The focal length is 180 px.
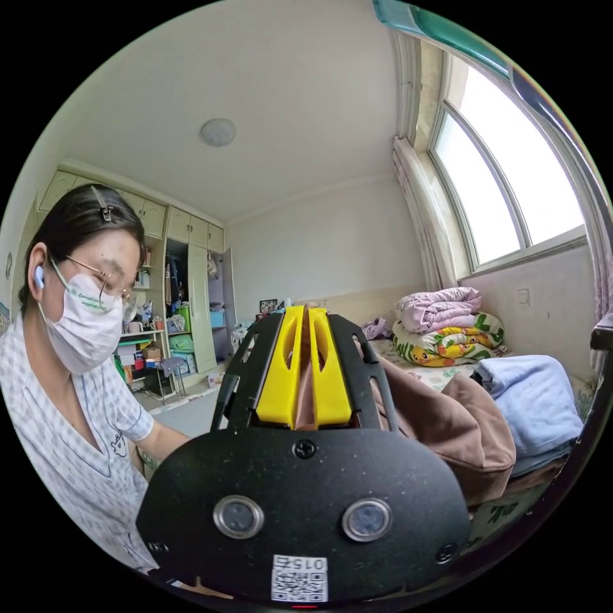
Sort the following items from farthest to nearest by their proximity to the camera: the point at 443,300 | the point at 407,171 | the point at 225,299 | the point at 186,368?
the point at 225,299
the point at 186,368
the point at 407,171
the point at 443,300

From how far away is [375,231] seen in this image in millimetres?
2727

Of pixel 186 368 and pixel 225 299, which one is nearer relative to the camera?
pixel 186 368

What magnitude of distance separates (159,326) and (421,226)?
4155mm

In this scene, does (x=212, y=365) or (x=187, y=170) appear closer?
(x=187, y=170)

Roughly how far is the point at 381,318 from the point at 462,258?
136.0 centimetres

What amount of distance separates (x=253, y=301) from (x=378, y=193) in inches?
122.28

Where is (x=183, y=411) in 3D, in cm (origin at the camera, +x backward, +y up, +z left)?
(-76.4, -55.2, 66.6)

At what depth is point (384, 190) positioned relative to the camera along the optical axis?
2.622 metres

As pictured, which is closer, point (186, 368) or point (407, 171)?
point (407, 171)

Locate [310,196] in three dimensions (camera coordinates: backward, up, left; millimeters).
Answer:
(-3103, 2206, -94)

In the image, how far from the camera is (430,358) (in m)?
1.080

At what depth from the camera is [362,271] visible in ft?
9.288

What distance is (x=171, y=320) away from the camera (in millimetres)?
2503

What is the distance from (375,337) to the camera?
2381 mm

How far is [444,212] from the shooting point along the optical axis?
173.5cm

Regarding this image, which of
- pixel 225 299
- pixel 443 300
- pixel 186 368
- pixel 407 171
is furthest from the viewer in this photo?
pixel 225 299

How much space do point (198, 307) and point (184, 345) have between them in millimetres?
737

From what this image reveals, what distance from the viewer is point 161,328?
2.310 m

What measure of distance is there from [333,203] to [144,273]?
143.88 inches

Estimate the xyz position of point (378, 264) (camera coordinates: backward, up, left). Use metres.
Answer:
(-2.735, 0.751, -1.197)

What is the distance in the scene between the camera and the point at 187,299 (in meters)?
2.884

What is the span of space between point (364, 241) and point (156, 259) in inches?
141.90
